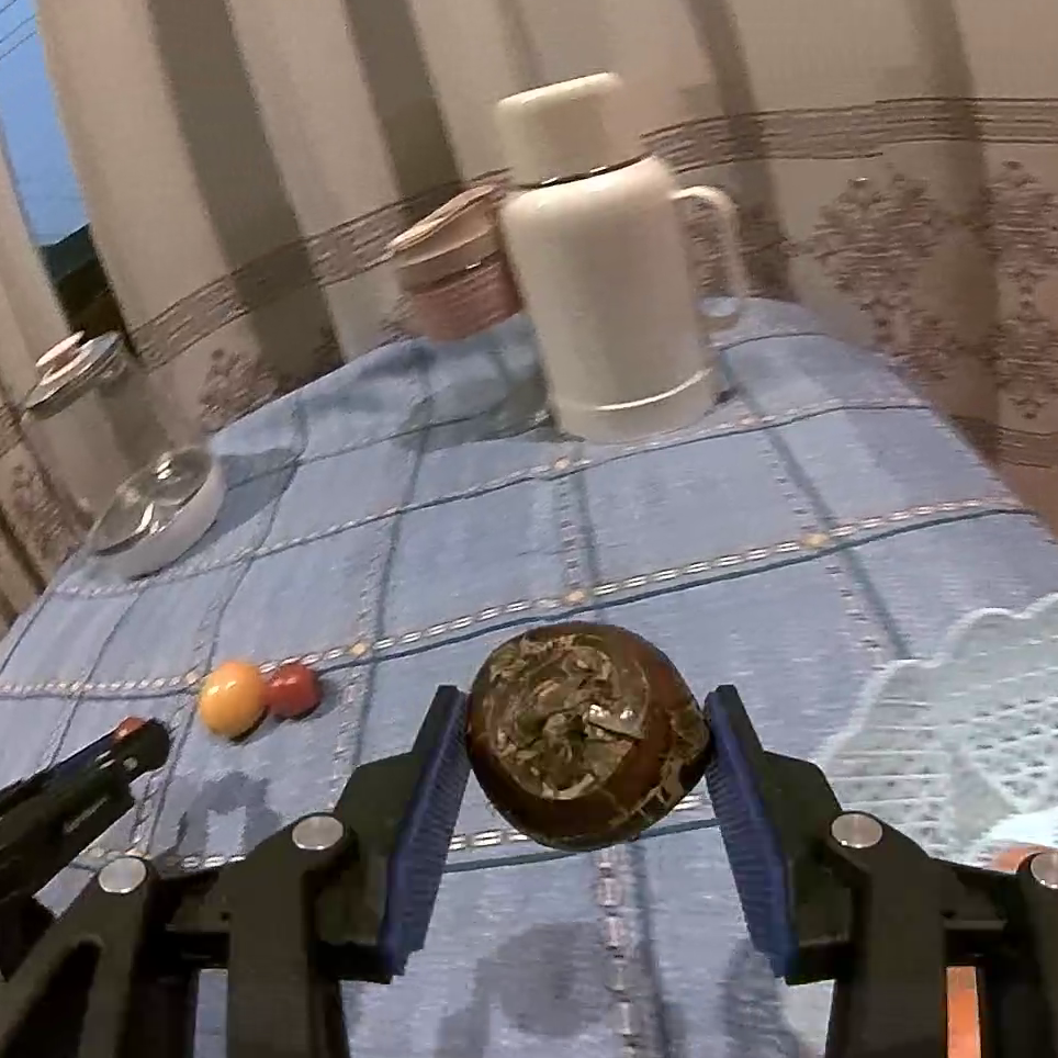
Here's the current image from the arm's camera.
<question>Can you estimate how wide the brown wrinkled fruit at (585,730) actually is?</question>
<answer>1.5 inches.</answer>
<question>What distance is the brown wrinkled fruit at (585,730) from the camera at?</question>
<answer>4.1 inches.</answer>
